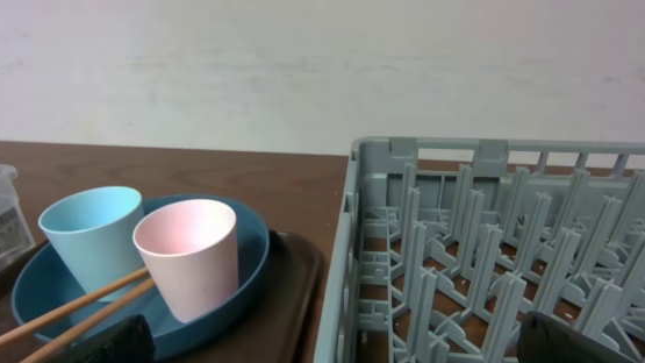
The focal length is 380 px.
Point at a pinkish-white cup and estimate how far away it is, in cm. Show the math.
Position in the image: (186, 233)
Edge pixels: (171, 203), (222, 301)
Span in the image = √((222 − 171)² + (301 − 203)²) = 110 px
Real span ≈ 9.0 cm
Depth = focal length × real span ÷ span in the image = 380 × 9.0 ÷ 110 = 31.1 cm
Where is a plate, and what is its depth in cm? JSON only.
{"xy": [47, 286], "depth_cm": 30.9}
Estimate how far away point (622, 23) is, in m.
0.451
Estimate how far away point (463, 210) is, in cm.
38.9
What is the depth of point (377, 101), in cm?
54.9
